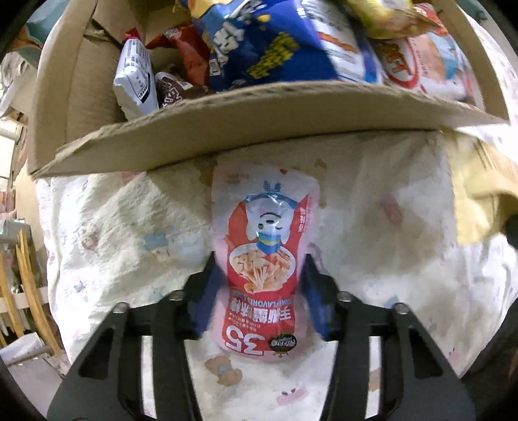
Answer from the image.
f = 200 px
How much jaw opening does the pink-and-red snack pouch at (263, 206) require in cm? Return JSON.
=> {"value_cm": 4.6}
